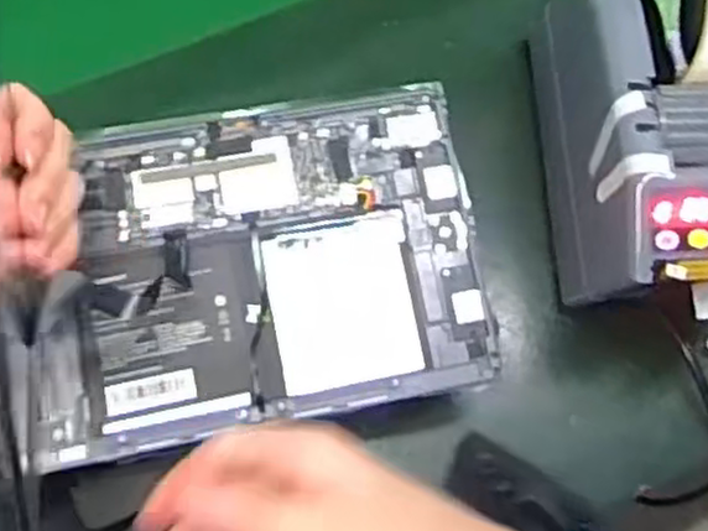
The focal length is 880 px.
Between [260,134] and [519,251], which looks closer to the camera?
[260,134]

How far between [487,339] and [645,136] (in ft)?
0.441

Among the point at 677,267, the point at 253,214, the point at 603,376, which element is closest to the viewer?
the point at 677,267

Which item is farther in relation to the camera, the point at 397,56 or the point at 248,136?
the point at 397,56

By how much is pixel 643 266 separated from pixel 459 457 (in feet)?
0.433

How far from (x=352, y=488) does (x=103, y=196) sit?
21.6 centimetres

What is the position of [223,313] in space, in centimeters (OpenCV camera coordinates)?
(-6.8, 2.5, 46.2)

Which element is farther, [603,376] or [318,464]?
[603,376]

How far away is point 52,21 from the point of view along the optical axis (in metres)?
0.615

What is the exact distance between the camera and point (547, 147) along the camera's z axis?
0.560m

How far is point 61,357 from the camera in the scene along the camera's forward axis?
0.451 m

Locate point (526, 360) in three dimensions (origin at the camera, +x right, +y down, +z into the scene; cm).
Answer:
(11.0, 6.0, 55.4)

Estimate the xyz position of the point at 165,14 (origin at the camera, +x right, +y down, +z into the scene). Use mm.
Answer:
(-138, -184, 642)

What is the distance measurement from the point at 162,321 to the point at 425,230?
0.148 metres

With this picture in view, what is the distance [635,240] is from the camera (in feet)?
1.436

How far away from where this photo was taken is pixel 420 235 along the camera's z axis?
48.0cm

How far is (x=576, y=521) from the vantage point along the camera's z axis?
16.61 inches

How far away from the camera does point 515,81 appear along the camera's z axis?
0.590 m

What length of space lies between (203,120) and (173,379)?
140mm

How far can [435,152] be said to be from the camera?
49.1cm

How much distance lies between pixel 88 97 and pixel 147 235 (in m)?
0.153

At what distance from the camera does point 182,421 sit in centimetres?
45.1

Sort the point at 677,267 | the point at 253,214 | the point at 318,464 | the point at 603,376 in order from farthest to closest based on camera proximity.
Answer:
the point at 603,376 → the point at 253,214 → the point at 677,267 → the point at 318,464
